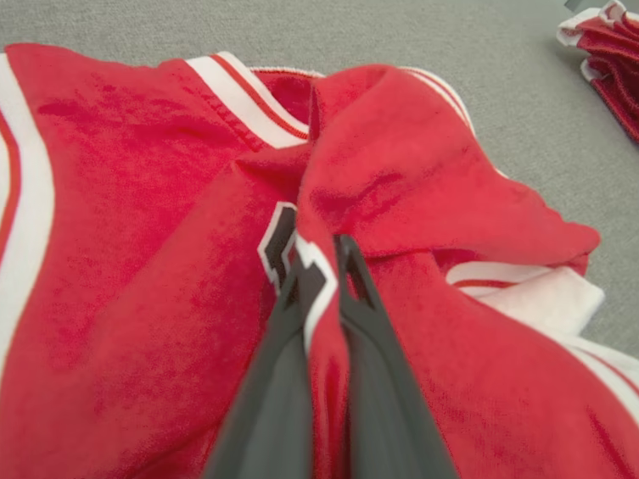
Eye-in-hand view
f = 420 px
distance from camera to the spot at pixel (416,142): 122 millimeters
measured distance the jersey at (363,191) to the spot at pixel (355,216): 9 millimeters
larger camera distance the jersey at (363,191) or the spot at pixel (133,119): The spot at pixel (133,119)
which farther the spot at pixel (355,216) vs the spot at pixel (131,51): The spot at pixel (131,51)
the spot at pixel (486,27)–the spot at pixel (416,142) distance: 281 millimeters
